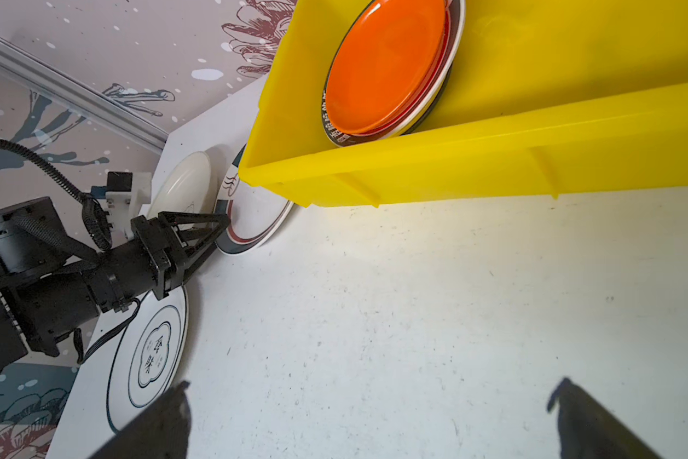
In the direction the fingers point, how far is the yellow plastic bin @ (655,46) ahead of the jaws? approx. 20.0 centimeters
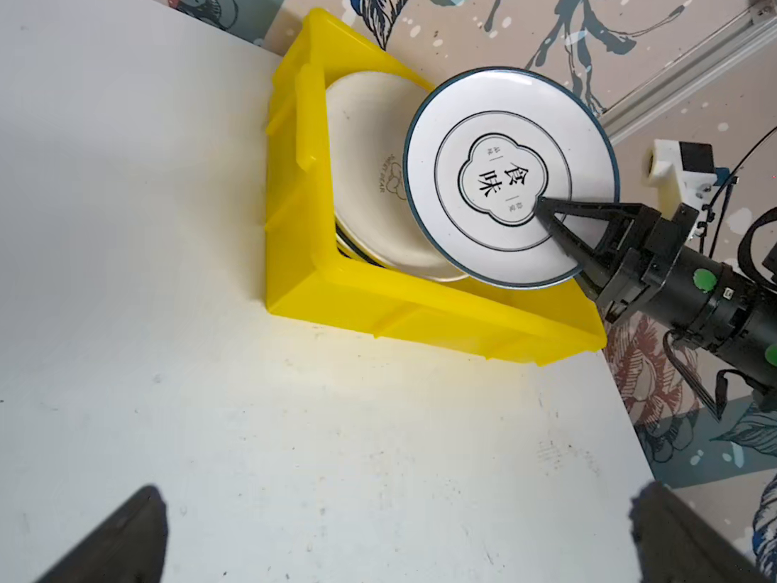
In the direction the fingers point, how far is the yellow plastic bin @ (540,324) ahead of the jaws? approx. 29.0 centimeters
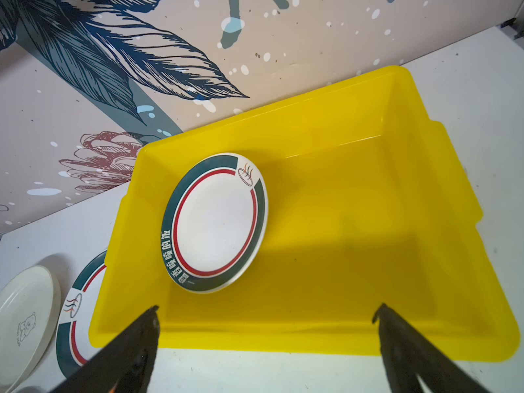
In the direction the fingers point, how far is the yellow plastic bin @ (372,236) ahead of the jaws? approx. 14.9 centimeters
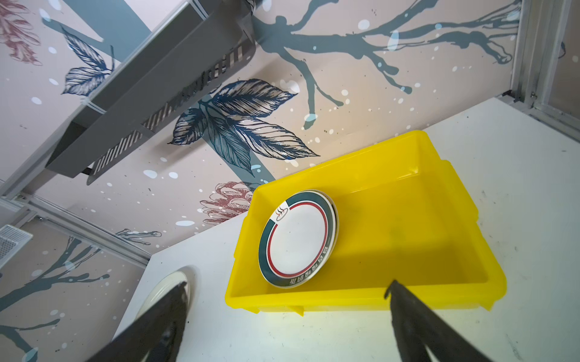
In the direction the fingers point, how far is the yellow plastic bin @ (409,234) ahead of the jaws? approx. 20.0 centimeters
